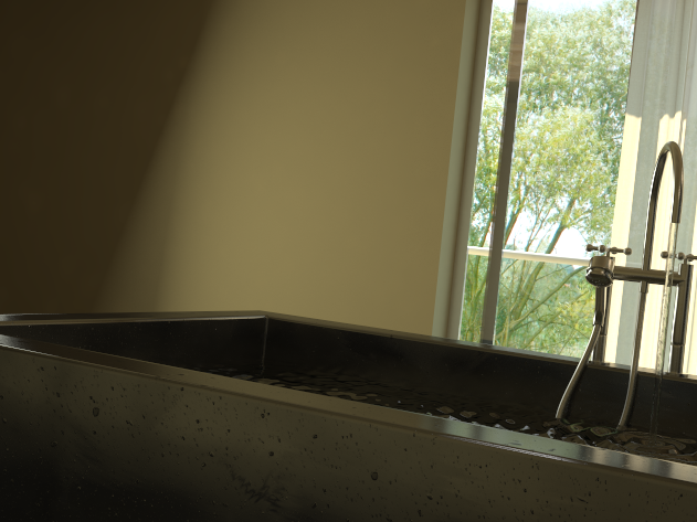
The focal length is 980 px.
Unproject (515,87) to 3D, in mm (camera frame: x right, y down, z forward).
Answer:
(803, -836, 4663)

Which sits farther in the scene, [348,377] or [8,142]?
[8,142]

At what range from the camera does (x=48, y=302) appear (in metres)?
6.03

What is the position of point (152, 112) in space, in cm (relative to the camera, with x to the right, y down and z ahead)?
(-110, -84, 565)

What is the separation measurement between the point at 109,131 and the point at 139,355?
3980mm

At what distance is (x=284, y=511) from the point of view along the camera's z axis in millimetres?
1197

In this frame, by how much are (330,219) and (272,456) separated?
3808 millimetres

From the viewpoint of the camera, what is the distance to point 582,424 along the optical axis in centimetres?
189

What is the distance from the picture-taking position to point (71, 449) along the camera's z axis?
4.55ft

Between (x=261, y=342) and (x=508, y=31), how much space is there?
2802mm

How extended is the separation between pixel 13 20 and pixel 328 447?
5775mm

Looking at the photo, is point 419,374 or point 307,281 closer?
point 419,374

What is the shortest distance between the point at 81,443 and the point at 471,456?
587 mm

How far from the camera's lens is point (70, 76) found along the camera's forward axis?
6008mm

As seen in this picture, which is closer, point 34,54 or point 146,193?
point 146,193

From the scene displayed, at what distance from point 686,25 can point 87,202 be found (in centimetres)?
354

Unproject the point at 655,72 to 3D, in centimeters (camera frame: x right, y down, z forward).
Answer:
(131, -81, 409)

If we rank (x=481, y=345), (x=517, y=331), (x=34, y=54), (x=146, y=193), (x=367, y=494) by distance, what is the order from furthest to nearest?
1. (x=34, y=54)
2. (x=146, y=193)
3. (x=517, y=331)
4. (x=481, y=345)
5. (x=367, y=494)

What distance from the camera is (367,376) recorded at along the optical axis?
227cm

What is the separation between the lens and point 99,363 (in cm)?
139

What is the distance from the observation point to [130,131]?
5.73 m

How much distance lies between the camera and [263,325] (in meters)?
2.42

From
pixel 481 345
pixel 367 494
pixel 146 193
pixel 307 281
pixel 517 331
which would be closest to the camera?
pixel 367 494
